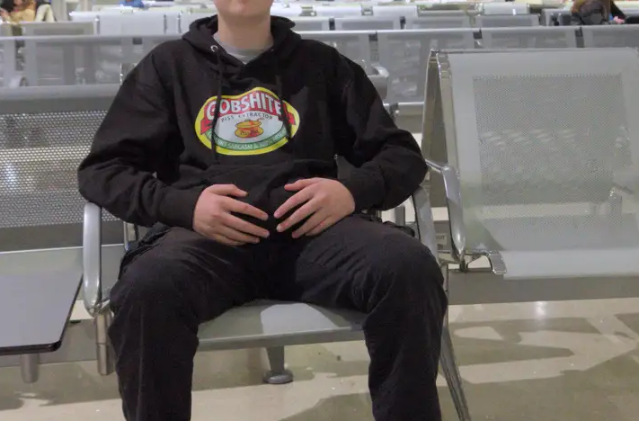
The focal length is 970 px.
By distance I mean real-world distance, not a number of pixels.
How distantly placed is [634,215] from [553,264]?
1.76ft

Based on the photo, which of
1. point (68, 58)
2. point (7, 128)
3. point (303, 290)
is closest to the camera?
point (303, 290)

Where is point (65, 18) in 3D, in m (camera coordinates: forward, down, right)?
(19.45, -3.83, -5.04)

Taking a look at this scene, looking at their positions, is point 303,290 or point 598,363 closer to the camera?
point 303,290

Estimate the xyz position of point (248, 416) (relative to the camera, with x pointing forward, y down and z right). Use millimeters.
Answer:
(2780, 573, -195)

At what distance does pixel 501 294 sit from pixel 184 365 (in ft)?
3.13

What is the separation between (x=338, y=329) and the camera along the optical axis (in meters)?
2.08

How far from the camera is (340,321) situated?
6.87ft

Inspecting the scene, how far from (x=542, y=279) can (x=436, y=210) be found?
6.12 ft

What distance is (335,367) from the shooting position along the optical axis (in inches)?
123

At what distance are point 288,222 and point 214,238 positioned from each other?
164 mm

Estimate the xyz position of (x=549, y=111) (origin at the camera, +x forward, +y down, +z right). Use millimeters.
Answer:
(2780, -287, 673)

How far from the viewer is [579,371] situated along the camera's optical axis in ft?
9.92

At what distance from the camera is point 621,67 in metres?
2.83

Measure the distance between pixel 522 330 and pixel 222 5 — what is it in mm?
1710

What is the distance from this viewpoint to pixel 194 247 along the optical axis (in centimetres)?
212

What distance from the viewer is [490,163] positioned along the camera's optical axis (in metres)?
2.76

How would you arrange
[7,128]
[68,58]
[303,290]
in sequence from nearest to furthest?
[303,290] < [7,128] < [68,58]

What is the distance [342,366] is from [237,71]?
117 cm

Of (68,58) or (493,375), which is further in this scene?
(68,58)

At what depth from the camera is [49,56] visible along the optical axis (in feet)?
18.6

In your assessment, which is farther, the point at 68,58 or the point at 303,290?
the point at 68,58

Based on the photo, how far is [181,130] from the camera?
7.65 ft
